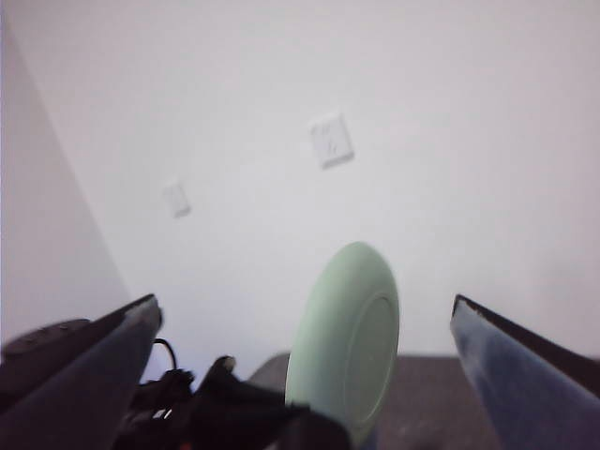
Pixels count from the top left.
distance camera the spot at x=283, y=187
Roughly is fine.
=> 37 in.
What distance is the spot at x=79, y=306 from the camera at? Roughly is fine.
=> 51 in.
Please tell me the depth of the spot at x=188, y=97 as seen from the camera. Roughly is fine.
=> 38 in.
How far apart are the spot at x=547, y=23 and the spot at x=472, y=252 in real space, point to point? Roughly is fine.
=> 15 in.
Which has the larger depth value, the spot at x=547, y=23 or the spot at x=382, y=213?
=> The spot at x=382, y=213.
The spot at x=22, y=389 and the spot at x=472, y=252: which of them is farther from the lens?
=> The spot at x=472, y=252.
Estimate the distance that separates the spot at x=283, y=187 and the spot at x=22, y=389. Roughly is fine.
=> 35 in.
